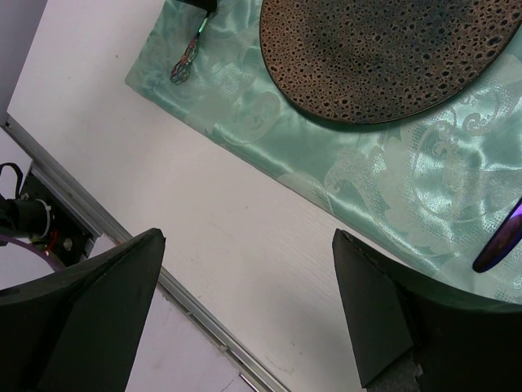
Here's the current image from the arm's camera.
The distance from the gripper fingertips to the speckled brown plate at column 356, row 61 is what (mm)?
252 mm

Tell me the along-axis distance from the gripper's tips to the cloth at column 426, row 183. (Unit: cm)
11.4 cm

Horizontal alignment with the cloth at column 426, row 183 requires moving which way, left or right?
right

